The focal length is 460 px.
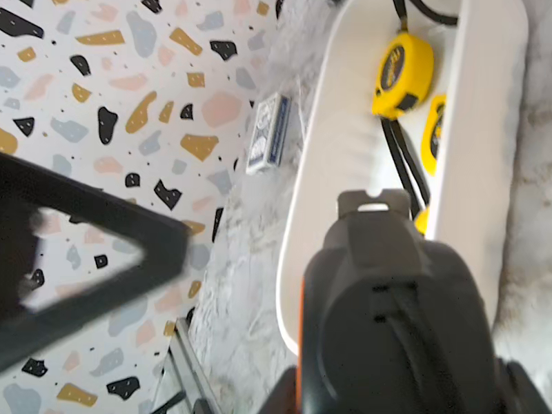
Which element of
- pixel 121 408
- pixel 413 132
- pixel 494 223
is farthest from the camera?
pixel 121 408

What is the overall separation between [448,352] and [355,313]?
1.6 cm

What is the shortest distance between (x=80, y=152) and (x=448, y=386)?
74.4 cm

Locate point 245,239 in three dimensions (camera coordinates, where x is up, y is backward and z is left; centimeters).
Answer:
(-3.5, -63.1, 3.1)

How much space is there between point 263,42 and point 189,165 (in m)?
0.221

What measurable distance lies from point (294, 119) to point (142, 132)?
0.946 feet

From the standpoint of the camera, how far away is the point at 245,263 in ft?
2.004

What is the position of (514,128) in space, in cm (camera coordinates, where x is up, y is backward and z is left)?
(3.9, -23.3, -13.1)

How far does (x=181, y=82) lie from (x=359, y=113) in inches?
18.70

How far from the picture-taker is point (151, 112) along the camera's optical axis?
0.765m

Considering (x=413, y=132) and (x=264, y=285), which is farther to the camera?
(x=264, y=285)

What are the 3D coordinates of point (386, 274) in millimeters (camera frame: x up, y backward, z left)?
(-11, -83, -20)

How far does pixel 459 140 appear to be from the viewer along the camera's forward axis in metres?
0.205

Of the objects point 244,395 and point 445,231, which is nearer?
point 445,231

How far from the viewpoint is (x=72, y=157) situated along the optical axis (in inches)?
29.47

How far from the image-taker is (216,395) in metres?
0.599

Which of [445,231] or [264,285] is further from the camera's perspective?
[264,285]

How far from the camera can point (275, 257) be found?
1.740 ft

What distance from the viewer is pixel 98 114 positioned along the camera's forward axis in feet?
2.452

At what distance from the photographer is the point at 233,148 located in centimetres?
80.9

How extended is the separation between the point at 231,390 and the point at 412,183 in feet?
1.094

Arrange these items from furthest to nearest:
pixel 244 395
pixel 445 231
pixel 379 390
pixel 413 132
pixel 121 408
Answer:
pixel 121 408
pixel 244 395
pixel 413 132
pixel 445 231
pixel 379 390

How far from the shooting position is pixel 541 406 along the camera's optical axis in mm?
76
